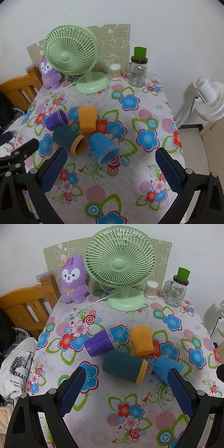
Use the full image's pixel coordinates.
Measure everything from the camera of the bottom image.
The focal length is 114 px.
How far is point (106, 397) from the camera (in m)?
0.265
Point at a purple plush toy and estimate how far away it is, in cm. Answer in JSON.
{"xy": [73, 280], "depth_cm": 39.8}
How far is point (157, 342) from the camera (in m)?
0.373
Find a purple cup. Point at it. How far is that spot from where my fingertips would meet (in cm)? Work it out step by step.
Where the fingertips would meet: at (126, 366), depth ~ 13.1 cm
Purple cup: at (99, 343), depth ~ 29.6 cm
Ahead = object depth - fingertip depth = 29.6 - 13.1 = 16.5 cm
Right of the fingertips ~ -7.1 cm
Down from the fingertips ~ -1.7 cm
Straight-line distance = sqrt(ahead**2 + right**2 + down**2) = sqrt(16.5**2 + (-7.1)**2 + (-1.7)**2) = 18.0 cm
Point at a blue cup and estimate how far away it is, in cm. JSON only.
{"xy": [163, 366], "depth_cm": 26.8}
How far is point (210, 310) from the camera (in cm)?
69.9
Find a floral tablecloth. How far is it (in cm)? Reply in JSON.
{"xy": [106, 414], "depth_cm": 23.7}
